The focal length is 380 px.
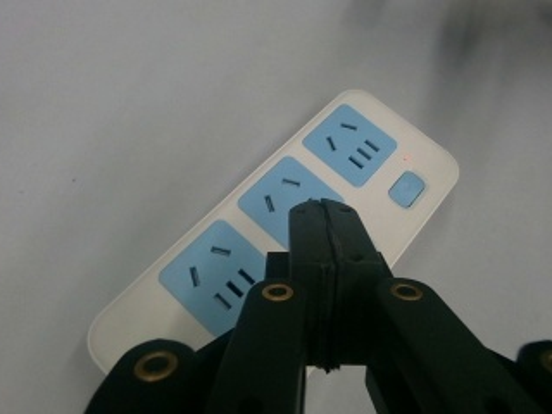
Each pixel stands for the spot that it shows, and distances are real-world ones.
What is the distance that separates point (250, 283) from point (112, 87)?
0.465 ft

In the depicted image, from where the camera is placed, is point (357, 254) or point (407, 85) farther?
point (407, 85)

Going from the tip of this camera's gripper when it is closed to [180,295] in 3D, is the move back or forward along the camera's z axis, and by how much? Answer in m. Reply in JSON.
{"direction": "forward", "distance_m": 0.026}

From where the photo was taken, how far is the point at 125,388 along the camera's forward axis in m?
0.05

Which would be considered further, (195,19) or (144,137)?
(195,19)

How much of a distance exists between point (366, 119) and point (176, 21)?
0.14 meters

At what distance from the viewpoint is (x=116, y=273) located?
0.17 m

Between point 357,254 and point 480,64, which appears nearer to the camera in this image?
point 357,254

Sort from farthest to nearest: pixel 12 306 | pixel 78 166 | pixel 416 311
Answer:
pixel 78 166 → pixel 12 306 → pixel 416 311

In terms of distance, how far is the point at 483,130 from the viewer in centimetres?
21.9

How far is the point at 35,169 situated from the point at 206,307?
11.8cm

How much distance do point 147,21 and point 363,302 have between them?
22.7cm

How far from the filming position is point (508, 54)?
9.73 inches

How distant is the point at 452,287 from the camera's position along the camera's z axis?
17.9cm

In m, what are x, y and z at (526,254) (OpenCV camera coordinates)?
(0.130, 0.025, 0.189)

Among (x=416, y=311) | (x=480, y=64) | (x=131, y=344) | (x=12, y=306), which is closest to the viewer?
(x=416, y=311)

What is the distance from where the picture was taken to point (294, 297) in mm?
66

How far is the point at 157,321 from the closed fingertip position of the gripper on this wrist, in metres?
0.07

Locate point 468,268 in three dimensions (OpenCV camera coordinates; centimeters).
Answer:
(9.6, 3.1, 18.4)

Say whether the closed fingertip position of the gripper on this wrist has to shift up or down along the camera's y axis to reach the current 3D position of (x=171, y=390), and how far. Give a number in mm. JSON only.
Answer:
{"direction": "down", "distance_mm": 17}

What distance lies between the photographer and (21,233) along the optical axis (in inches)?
6.79

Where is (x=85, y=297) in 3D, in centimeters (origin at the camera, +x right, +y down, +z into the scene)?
(-8.3, 3.9, 16.4)

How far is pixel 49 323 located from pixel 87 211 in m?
0.05

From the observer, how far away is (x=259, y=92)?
0.22 metres

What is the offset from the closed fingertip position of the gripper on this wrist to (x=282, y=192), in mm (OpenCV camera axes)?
(-10, -14, 45)

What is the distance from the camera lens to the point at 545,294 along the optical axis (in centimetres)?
18.2
